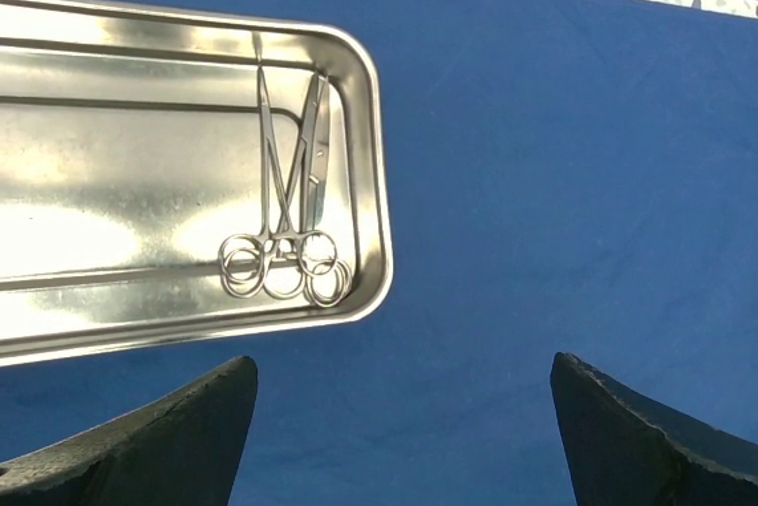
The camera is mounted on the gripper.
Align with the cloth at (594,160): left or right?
Right.
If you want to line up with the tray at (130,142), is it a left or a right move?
Left.
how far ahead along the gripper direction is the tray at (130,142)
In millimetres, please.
157 millimetres.
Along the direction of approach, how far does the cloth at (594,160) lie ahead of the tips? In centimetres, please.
25.8 centimetres.
